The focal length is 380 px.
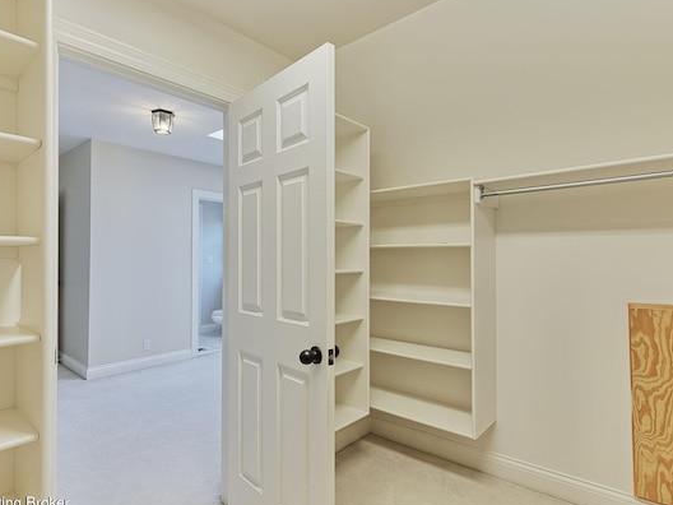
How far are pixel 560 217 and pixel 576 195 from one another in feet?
0.43

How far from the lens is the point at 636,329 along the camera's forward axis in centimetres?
179

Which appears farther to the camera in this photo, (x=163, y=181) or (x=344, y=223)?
(x=163, y=181)

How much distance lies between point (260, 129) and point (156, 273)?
348cm

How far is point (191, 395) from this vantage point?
12.0 feet

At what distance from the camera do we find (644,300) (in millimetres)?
1779

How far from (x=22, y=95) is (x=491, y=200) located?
2.13m

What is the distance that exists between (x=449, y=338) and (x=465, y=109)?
4.59 ft

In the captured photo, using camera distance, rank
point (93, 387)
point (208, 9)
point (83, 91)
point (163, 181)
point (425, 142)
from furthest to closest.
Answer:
point (163, 181), point (93, 387), point (83, 91), point (425, 142), point (208, 9)

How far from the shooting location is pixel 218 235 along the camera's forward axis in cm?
712

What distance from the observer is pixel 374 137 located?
2.67 meters

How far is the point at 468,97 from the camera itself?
2.26 m

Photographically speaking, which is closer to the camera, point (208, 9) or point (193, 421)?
point (208, 9)

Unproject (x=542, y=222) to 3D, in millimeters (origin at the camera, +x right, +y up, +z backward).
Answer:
(1114, 161, -2051)

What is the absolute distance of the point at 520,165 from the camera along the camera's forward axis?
6.89 ft

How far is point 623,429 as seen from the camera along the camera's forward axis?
1828 millimetres

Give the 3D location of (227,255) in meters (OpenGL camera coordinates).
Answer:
(-0.58, -0.02, -2.02)

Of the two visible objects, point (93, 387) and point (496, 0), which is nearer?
point (496, 0)

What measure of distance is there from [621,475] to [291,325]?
1.77 metres

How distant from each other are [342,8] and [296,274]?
1.65 meters

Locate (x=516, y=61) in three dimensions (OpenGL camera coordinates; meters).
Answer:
(0.99, 1.04, -2.08)

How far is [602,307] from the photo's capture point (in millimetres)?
1885

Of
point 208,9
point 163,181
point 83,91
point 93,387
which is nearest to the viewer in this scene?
point 208,9
